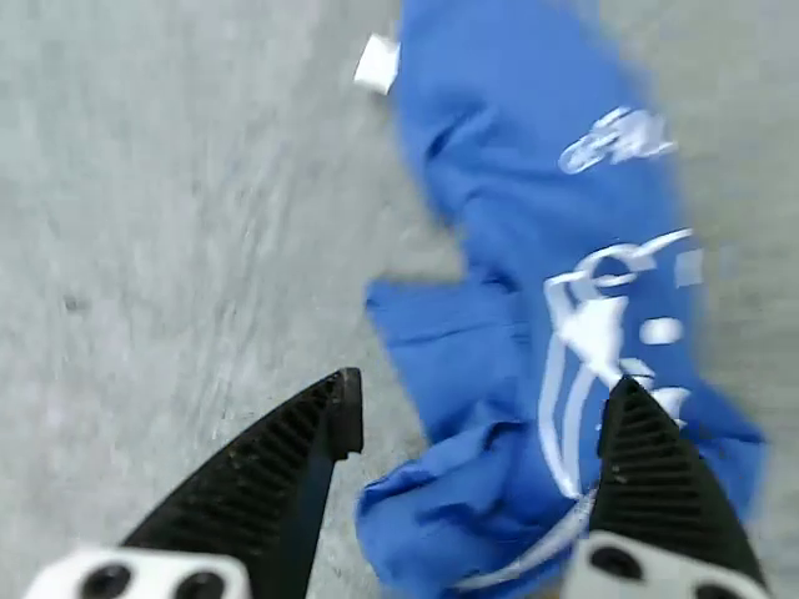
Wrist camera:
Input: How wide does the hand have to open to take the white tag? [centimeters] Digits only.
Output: 1.7
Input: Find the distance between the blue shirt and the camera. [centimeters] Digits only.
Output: 24.0
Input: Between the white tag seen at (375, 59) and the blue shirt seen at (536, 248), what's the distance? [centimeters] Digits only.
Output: 11.4
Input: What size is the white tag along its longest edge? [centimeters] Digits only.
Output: 2.5
